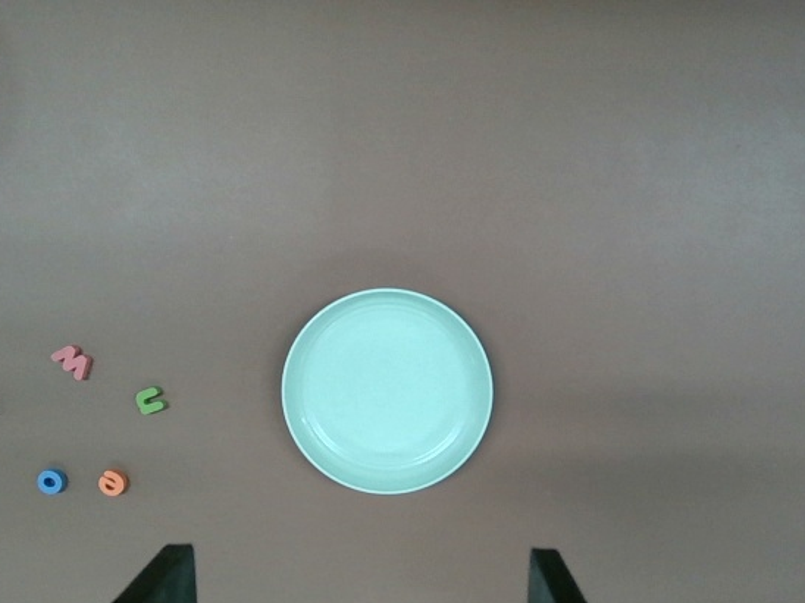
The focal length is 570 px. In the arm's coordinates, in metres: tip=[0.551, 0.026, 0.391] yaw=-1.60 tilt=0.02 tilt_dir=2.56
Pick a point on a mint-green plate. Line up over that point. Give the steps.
Mint-green plate: at (387, 370)
Going straight down, the gripper lands at: (394, 361)
Gap right in the picture: about -0.008 m
Gap up in the picture: about -0.008 m
Picture right, in the arm's axes = (cos(yaw), sin(yaw)) = (cos(-1.60), sin(-1.60)) = (-0.029, -1.000)
Picture up, in the arm's axes = (-sin(yaw), cos(yaw)) = (1.000, -0.029)
Move = gap right * picture right + gap up * picture up = -0.008 * (-0.029, -1.000) + (-0.008) * (1.000, -0.029) = (-0.008, 0.008) m
Target = tip + move = (0.551, 0.026) + (-0.008, 0.008) = (0.543, 0.034) m
Distance to move = sqrt((-0.008)^2 + 0.008^2) = 0.011 m
Lined up before moving (within 0.02 m)? 0.011 < 0.02, so yes
